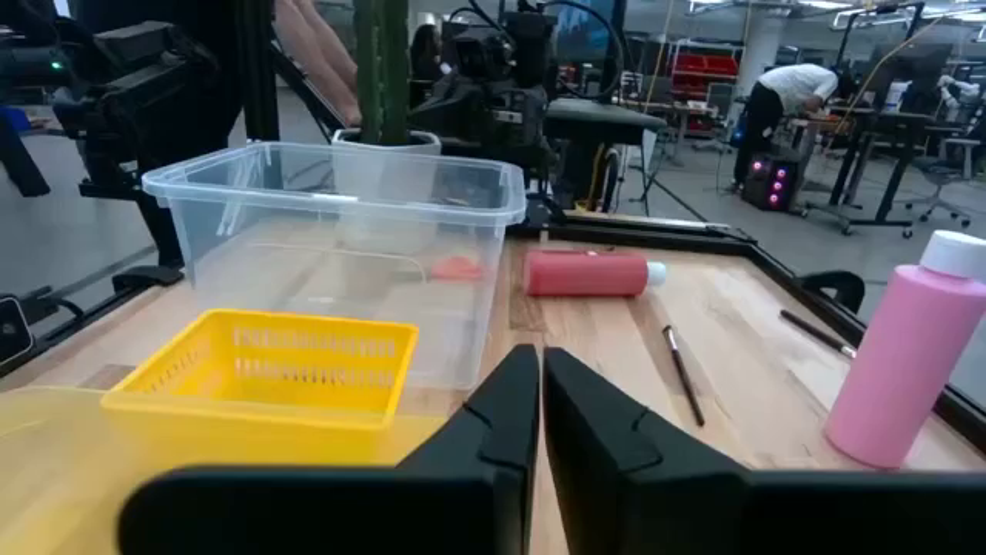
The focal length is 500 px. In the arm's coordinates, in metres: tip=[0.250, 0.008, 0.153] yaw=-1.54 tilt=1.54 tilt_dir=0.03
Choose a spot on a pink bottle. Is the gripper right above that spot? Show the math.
Pink bottle: at (932, 306)
Spot straight below the gripper: below the image
Gap right in the image ≈ 0.265 m
Gap up in the image ≈ 0.183 m
Image right, in the arm's axes = (cos(yaw), sin(yaw)) = (cos(-1.54), sin(-1.54)) = (0.031, -1.000)
Image up, in the arm's axes = (-sin(yaw), cos(yaw)) = (1.000, 0.031)
Move = gap right × image right + gap up × image up = 0.265 × (0.031, -1.000) + 0.183 × (1.000, 0.031) = (0.191, -0.259) m
Goal = tip + move = (0.250, 0.008) + (0.191, -0.259) = (0.441, -0.251) m
Length of the move = √(0.191² + (-0.259)²) = 0.322 m
Lined up (within 0.02 m)? 0.322 ≥ 0.02, so no
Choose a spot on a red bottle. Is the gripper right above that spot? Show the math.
Red bottle: at (563, 272)
Spot straight below the gripper: below the image
Gap right in the image ≈ 0.077 m
Gap up in the image ≈ 0.416 m
Image right, in the arm's axes = (cos(yaw), sin(yaw)) = (cos(-1.54), sin(-1.54)) = (0.031, -1.000)
Image up, in the arm's axes = (-sin(yaw), cos(yaw)) = (1.000, 0.031)
Move = gap right × image right + gap up × image up = 0.077 × (0.031, -1.000) + 0.416 × (1.000, 0.031) = (0.418, -0.064) m
Goal = tip + move = (0.250, 0.008) + (0.418, -0.064) = (0.668, -0.056) m
Length of the move = √(0.418² + (-0.064)²) = 0.423 m
Lined up (within 0.02 m)? 0.423 ≥ 0.02, so no
